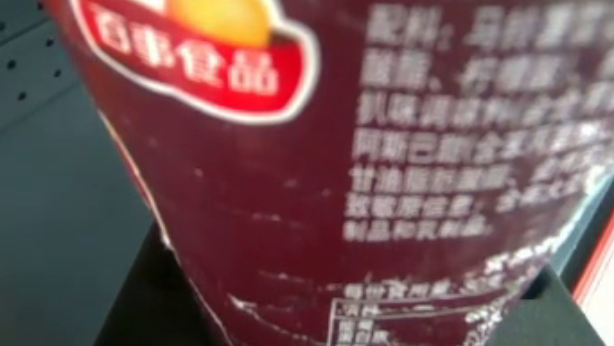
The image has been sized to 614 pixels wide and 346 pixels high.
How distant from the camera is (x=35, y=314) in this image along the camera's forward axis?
27.2cm

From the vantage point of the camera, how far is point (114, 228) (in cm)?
30.5

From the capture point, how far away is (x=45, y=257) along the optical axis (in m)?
0.289

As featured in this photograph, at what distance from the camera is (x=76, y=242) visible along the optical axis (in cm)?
29.6

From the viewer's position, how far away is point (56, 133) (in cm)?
33.1

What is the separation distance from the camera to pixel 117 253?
0.975 ft

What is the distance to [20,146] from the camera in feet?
1.053

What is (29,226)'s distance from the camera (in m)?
0.296
